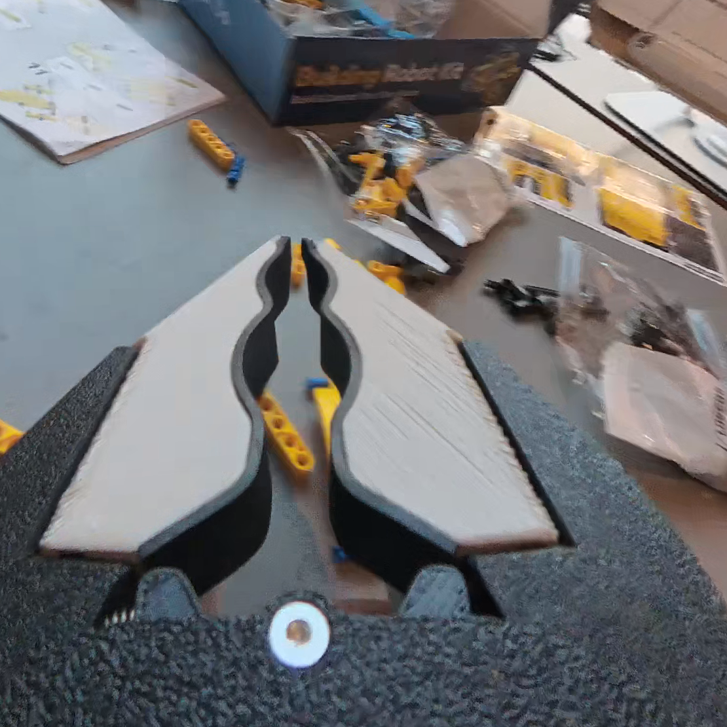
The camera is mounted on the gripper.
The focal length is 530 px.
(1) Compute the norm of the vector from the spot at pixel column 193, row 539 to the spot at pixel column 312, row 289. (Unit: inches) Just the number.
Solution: 3.1
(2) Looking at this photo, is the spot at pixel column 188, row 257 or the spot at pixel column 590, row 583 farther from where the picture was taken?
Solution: spot at pixel column 188, row 257
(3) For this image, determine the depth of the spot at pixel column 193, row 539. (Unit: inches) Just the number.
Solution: 2.6
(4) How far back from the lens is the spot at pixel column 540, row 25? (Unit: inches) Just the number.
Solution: 16.0
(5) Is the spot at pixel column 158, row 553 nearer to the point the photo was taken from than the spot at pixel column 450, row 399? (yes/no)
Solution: Yes.
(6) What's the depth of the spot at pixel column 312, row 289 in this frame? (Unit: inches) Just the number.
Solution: 5.2
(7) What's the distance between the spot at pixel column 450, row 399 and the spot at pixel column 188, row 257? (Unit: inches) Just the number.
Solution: 7.2
